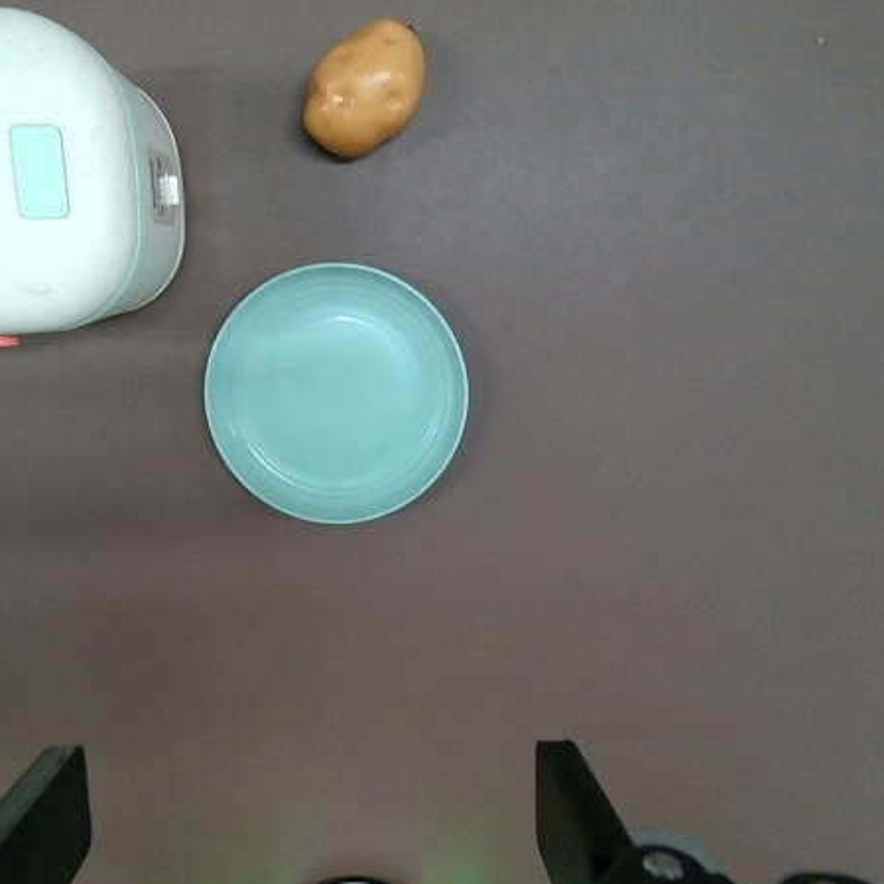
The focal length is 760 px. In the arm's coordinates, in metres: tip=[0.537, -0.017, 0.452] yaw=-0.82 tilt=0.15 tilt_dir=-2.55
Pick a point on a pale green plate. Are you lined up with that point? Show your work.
Pale green plate: at (339, 392)
Where the gripper would land: (369, 385)
Offset right in the picture ≈ -0.023 m
Offset up in the picture ≈ -0.004 m
Picture right, in the arm's axes = (cos(yaw), sin(yaw)) = (cos(-0.82), sin(-0.82)) = (0.682, -0.731)
Picture up, in the arm's axes = (-sin(yaw), cos(yaw)) = (0.731, 0.682)
Move = offset right × picture right + offset up × picture up = -0.023 × (0.682, -0.731) + (-0.004) × (0.731, 0.682) = (-0.019, 0.014) m
Target = tip + move = (0.537, -0.017) + (-0.019, 0.014) = (0.518, -0.003) m
Distance to move = √((-0.019)² + 0.014²) = 0.024 m
Lined up (within 0.02 m)? 0.024 ≥ 0.02, so no
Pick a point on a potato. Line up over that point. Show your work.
Potato: at (365, 85)
Where the gripper would land: (369, 385)
Offset right in the picture ≈ 0.001 m
Offset up in the picture ≈ 0.202 m
Picture right, in the arm's axes = (cos(yaw), sin(yaw)) = (cos(-0.82), sin(-0.82)) = (0.682, -0.731)
Picture up, in the arm's axes = (-sin(yaw), cos(yaw)) = (0.731, 0.682)
Move = offset right × picture right + offset up × picture up = 0.001 × (0.682, -0.731) + 0.202 × (0.731, 0.682) = (0.148, 0.137) m
Target = tip + move = (0.537, -0.017) + (0.148, 0.137) = (0.685, 0.120) m
Distance to move = √(0.148² + 0.137²) = 0.202 m
Lined up already (within 0.02 m)? 0.202 ≥ 0.02, so no
